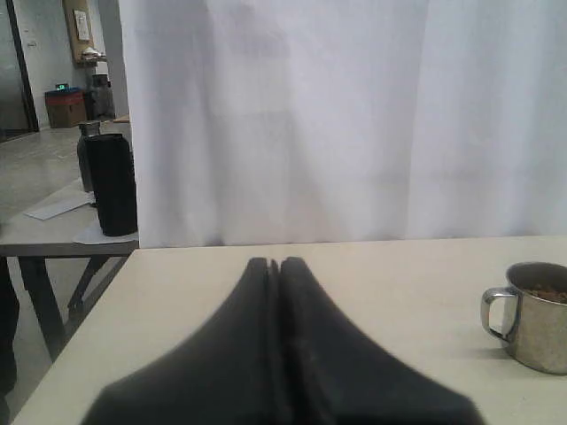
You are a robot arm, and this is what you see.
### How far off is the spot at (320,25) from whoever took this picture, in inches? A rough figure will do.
The depth is 24 in.

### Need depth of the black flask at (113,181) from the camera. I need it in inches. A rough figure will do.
Somewhere near 31 in.

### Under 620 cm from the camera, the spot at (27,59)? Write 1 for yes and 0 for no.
1

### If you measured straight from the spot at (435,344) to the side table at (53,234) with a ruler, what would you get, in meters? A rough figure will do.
Best guess: 0.71 m.

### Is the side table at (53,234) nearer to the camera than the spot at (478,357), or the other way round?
The closer one is the spot at (478,357).

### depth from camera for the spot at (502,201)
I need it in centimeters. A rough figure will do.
Roughly 69 cm from the viewpoint.

